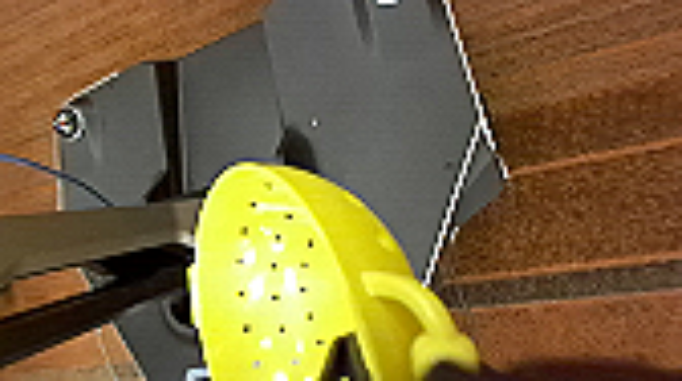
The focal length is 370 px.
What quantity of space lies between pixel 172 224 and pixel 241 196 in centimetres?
14.8

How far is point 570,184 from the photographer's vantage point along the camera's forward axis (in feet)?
1.99

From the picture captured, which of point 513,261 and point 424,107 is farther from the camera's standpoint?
point 513,261

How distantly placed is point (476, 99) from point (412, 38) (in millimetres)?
105

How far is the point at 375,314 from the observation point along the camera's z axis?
0.371 ft

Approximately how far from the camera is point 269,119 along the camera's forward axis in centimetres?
51.5

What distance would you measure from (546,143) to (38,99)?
4.041 ft

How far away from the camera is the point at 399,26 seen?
1.404 ft

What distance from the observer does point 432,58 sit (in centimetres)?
41.2

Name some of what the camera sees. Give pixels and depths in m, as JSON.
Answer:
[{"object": "handle", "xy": [416, 306], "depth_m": 0.102}]

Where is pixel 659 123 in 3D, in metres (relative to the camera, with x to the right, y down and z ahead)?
(0.470, -0.099, 0.538)

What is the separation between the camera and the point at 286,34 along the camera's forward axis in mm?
482

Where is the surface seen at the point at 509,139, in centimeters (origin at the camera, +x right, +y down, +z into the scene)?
(29.0, -8.7, 62.8)

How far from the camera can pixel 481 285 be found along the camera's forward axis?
26.54 inches

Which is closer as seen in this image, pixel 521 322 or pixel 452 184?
pixel 452 184

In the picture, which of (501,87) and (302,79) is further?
(501,87)

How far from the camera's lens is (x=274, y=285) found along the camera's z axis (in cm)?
19.0

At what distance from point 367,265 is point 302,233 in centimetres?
6.7
